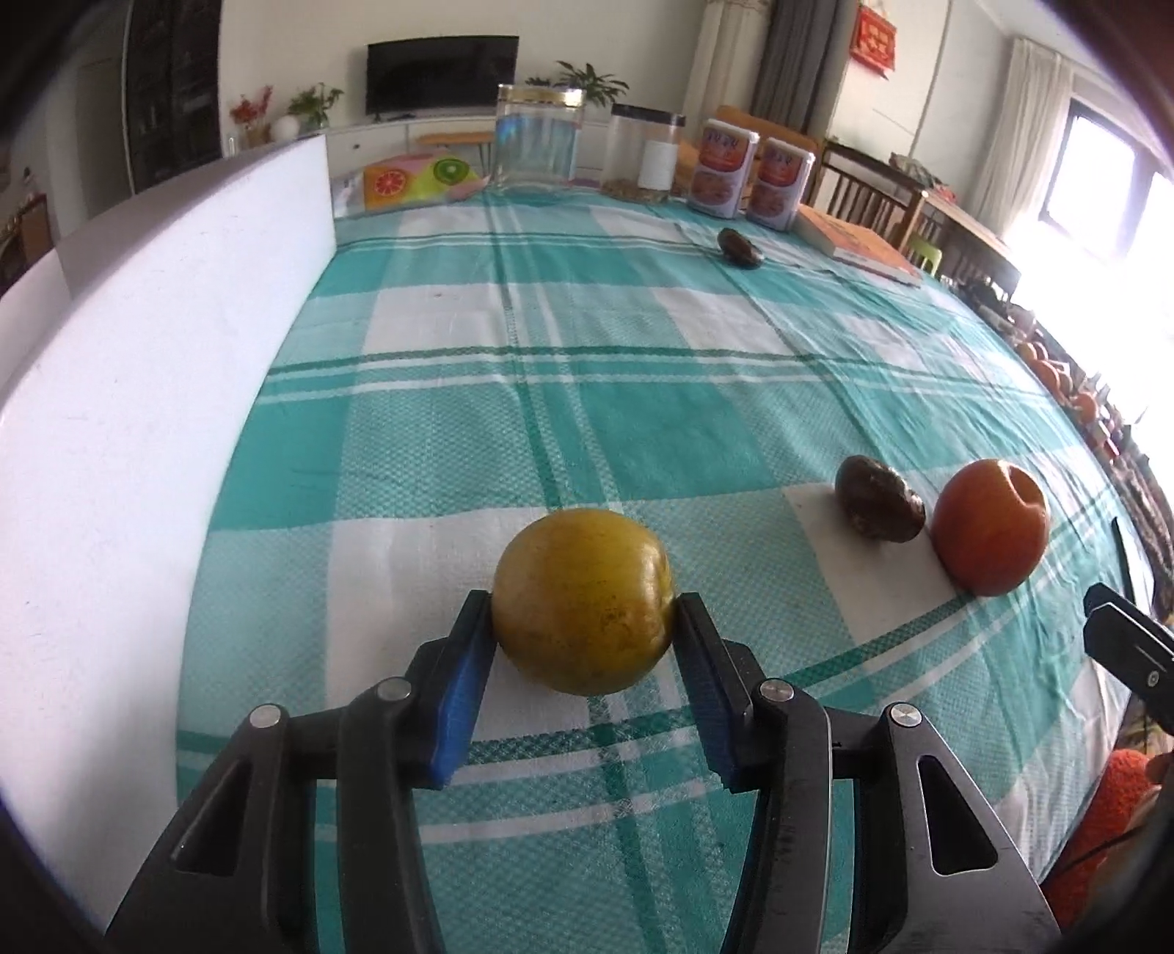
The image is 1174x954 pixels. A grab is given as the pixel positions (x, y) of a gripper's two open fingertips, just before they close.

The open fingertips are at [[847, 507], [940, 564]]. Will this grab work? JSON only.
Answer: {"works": false, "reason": "finger_hits_object"}

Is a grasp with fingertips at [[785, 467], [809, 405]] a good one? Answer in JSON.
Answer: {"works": false, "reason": "misses"}

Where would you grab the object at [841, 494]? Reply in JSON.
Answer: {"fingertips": [[814, 478], [919, 553]]}

